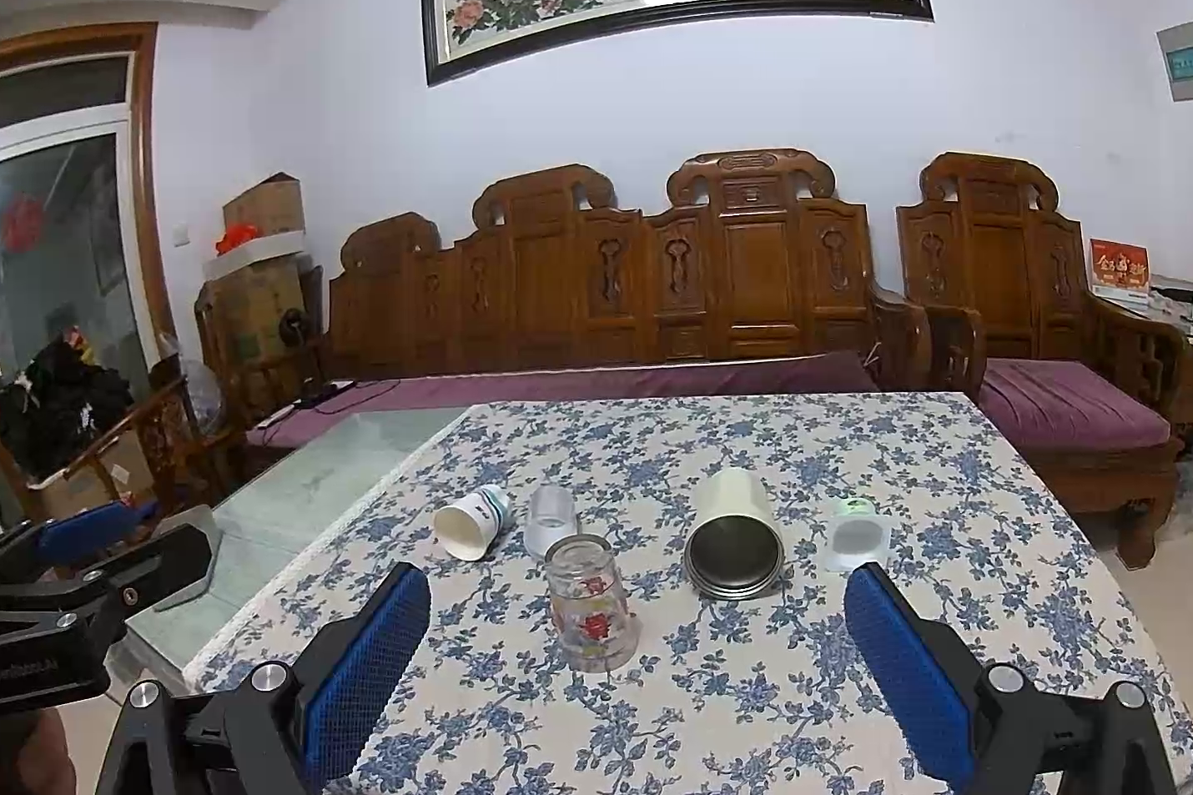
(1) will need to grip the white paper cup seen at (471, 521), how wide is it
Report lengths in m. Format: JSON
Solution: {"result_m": 0.066}
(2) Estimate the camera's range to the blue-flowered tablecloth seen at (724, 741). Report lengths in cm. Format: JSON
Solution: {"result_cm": 31.5}
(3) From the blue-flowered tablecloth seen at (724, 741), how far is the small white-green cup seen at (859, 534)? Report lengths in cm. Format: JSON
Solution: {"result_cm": 23.8}
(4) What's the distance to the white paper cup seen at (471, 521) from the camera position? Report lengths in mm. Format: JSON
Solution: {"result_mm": 539}
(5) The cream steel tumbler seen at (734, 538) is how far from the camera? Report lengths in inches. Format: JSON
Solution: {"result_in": 18.5}
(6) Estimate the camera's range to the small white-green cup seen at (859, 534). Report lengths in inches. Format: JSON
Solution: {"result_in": 17.8}
